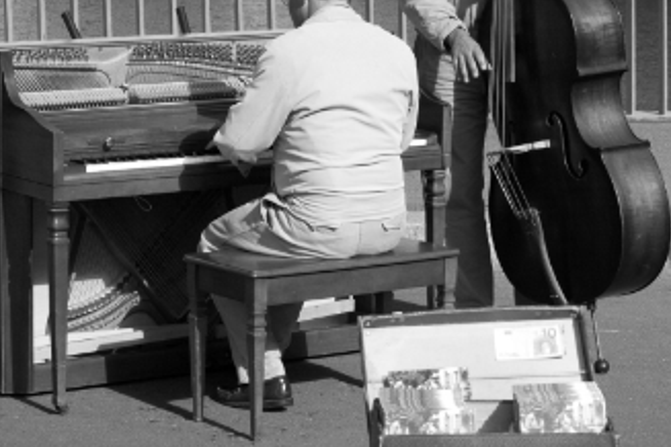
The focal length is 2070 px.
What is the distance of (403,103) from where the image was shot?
19.4 ft

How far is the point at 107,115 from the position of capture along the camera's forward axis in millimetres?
6167

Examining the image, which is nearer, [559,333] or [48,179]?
[559,333]

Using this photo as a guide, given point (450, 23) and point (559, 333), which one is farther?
point (450, 23)

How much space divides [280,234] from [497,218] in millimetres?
929

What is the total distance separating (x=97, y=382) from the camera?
6.33m

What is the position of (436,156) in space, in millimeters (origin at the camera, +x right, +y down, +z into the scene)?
(319, -212, 6569)

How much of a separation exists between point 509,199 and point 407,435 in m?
3.06

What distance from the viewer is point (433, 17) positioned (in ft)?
21.0

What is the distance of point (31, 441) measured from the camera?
18.7 feet

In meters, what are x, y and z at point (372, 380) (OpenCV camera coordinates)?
(0.06, 0.27, 3.51)

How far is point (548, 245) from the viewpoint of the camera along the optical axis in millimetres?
6210

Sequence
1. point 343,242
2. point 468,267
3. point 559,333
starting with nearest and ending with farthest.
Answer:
1. point 559,333
2. point 343,242
3. point 468,267

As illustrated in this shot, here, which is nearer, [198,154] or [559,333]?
[559,333]

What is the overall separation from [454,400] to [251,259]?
2.43 meters

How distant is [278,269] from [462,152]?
4.21 ft

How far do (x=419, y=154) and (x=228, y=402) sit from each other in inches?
40.4

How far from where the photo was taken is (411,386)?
3398mm

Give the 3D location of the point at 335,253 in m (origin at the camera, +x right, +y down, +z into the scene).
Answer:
(0.00, 0.08, 5.77)

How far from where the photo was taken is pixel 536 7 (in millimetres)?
6125

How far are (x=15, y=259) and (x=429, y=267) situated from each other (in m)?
1.25

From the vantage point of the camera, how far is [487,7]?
648 centimetres

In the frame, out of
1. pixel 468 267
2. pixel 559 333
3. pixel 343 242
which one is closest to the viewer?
pixel 559 333
